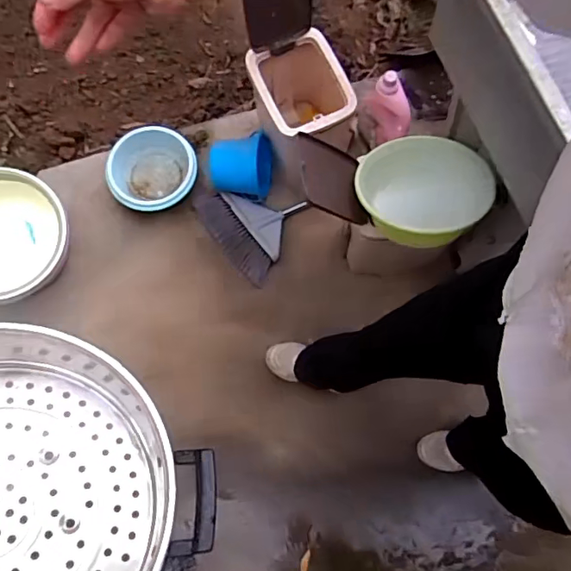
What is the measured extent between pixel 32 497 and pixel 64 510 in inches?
1.48

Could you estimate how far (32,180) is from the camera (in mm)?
1467

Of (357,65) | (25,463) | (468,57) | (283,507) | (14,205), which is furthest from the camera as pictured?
(357,65)

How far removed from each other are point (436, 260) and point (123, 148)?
1.012 meters

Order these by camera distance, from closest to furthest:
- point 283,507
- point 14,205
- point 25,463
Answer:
point 25,463 → point 283,507 → point 14,205

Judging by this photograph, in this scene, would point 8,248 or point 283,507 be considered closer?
point 283,507

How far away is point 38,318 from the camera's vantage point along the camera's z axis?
151.1 centimetres

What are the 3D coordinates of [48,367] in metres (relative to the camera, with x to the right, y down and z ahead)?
(-0.299, 0.104, 0.636)

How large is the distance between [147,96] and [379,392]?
1285 mm

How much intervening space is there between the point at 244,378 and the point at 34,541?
37.23 inches

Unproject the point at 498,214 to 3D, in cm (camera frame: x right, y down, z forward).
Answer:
(51.2, -17.1, 120.8)

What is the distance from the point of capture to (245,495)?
53.34 inches

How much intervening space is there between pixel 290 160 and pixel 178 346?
26.80 inches

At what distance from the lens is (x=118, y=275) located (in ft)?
4.956

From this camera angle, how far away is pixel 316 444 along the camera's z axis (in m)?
1.407

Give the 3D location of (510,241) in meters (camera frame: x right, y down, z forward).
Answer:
(0.505, -0.100, 1.134)

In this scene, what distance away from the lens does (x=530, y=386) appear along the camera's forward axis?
0.435m

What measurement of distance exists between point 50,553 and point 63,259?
44.71 inches

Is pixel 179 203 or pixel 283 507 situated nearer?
pixel 283 507

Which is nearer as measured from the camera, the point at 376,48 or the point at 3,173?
the point at 3,173

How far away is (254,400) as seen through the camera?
1.446 metres

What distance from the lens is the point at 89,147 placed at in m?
1.683

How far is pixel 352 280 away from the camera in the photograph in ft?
5.024
